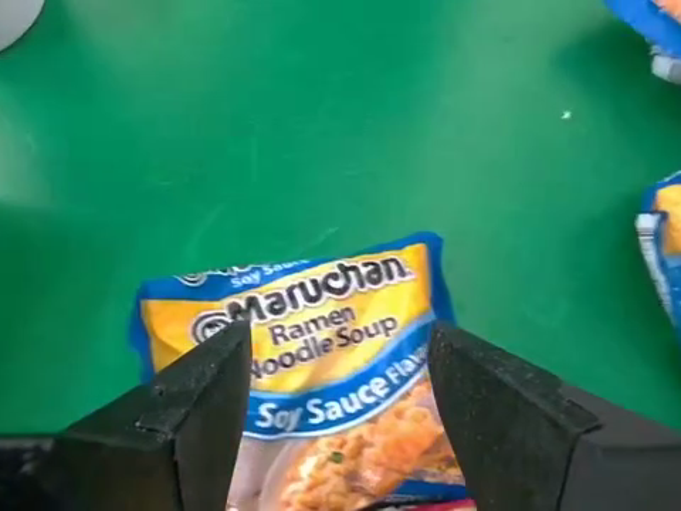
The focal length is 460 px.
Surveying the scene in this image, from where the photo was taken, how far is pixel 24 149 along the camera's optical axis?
0.786ft

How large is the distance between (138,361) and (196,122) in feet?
0.426

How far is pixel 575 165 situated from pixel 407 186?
0.087 meters

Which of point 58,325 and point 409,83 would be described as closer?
point 58,325

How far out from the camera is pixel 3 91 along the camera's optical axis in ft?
0.816

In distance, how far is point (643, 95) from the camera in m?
0.260

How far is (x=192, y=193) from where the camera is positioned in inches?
9.28

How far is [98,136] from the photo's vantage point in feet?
0.797

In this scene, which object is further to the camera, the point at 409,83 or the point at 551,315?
the point at 409,83

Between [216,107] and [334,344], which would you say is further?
[216,107]

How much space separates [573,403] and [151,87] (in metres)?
0.259

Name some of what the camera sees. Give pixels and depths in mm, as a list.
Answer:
- blue-yellow noodle packet (302, 362): 175 mm

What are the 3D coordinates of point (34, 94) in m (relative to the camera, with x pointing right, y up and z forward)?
(-0.176, 0.093, 0.249)

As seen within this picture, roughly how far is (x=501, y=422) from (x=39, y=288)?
229 millimetres

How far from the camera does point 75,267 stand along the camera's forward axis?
0.223 m

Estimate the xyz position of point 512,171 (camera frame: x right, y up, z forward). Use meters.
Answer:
(0.088, 0.043, 0.246)

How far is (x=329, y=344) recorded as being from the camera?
0.592 ft

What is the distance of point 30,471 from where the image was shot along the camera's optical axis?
3.3cm
